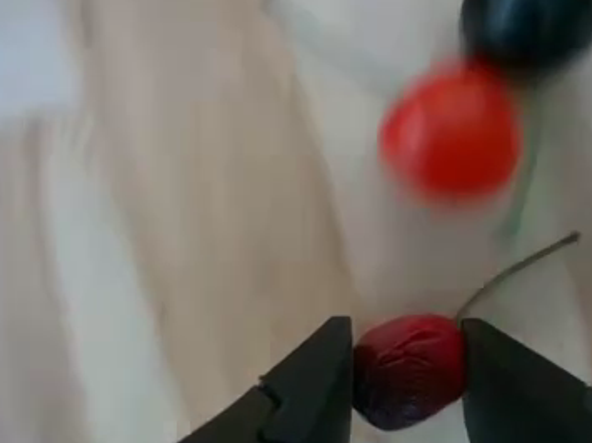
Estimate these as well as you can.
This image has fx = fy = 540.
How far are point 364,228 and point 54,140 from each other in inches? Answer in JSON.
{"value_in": 2.6}

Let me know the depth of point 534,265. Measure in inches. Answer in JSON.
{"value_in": 4.3}

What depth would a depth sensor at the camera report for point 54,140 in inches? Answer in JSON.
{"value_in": 4.7}

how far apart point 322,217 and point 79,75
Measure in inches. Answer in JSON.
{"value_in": 2.3}

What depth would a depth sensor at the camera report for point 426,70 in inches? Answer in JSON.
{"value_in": 4.3}

